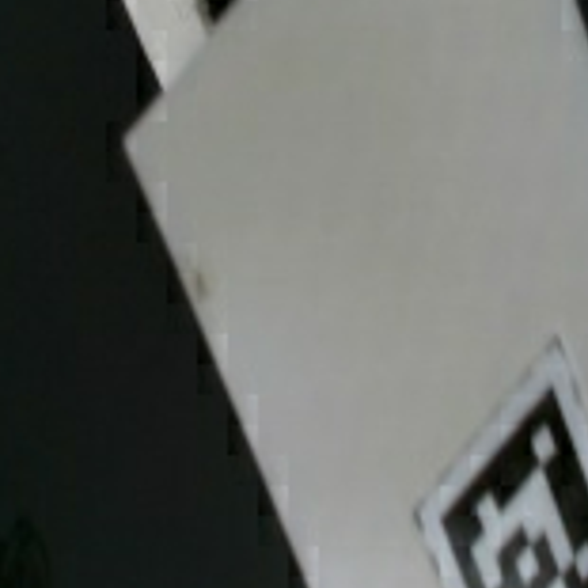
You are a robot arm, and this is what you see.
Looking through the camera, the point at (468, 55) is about 0.082 metres away.
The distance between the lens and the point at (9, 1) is 0.240 metres.
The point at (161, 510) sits 0.266 metres from the camera.
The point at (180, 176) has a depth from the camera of 0.083 metres.
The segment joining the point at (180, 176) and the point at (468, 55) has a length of 0.041 metres.
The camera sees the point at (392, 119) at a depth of 0.083 metres.
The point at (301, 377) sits 0.086 metres from the camera.
